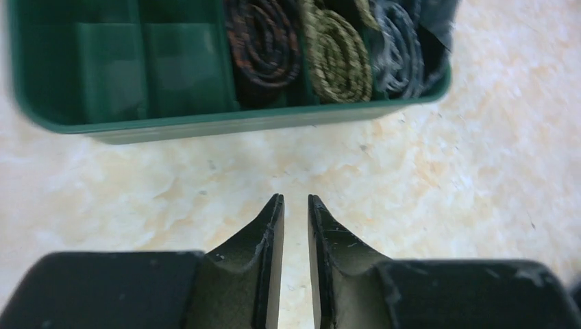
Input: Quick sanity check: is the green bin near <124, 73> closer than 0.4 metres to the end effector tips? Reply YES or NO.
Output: YES
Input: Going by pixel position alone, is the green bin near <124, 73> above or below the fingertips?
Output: above
